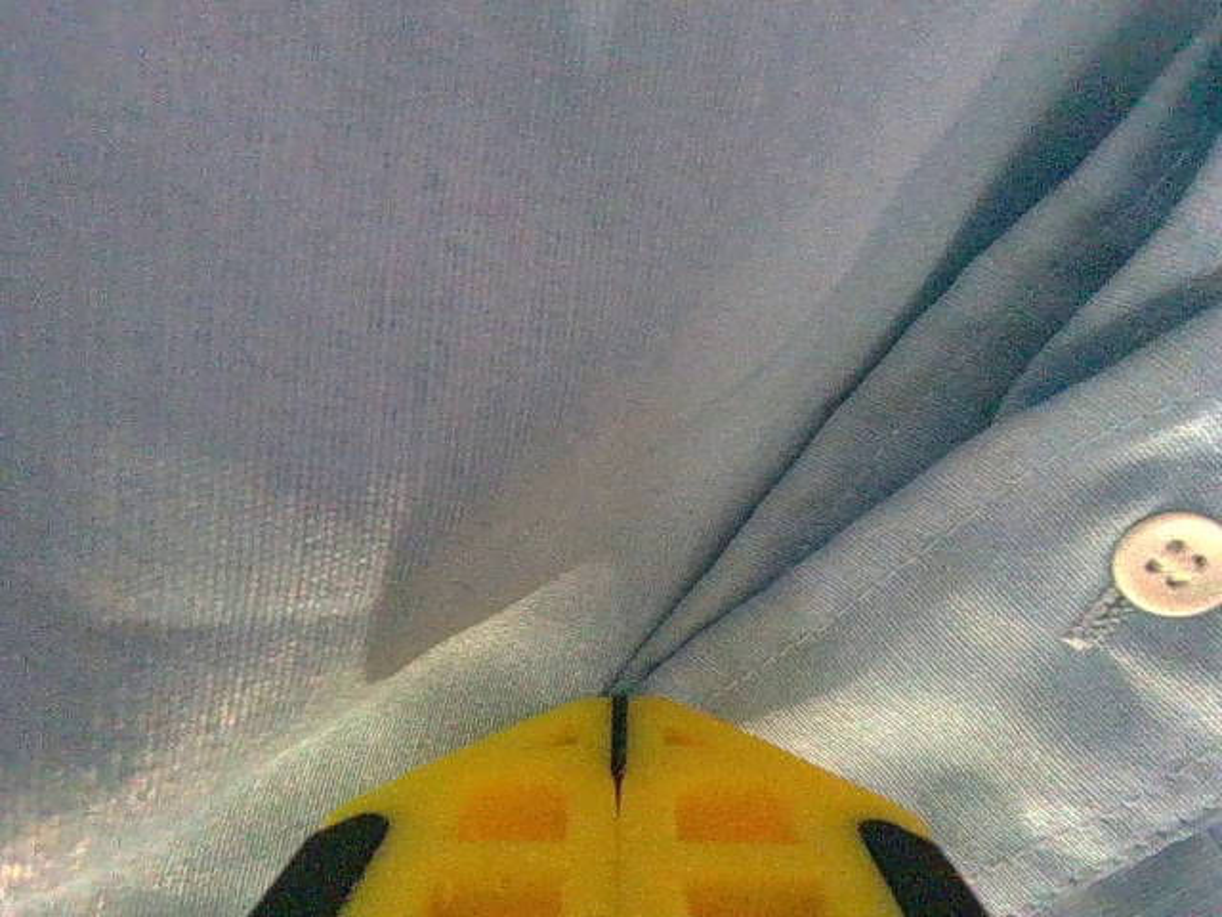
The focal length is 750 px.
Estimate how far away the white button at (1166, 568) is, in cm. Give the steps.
Physical size ≈ 1.1 cm
Opposite edges: (1166, 512), (1166, 616)
Apparent size = 616 - 512 = 104 px
Depth = focal length * physical size / apparent size = 750 * 1.1 / 104 = 7.9 cm
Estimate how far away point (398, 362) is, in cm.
6.9
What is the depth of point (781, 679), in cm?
9.0
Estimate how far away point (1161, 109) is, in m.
0.085
